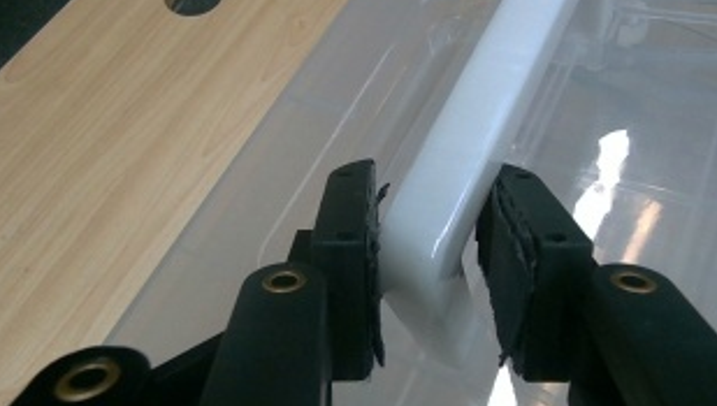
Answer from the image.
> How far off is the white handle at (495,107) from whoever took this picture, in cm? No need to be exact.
12
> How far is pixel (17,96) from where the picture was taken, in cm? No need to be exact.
40
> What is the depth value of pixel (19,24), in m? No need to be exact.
1.28
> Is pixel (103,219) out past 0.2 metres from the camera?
yep
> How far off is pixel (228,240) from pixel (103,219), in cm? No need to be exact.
9
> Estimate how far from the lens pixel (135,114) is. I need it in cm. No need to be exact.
39
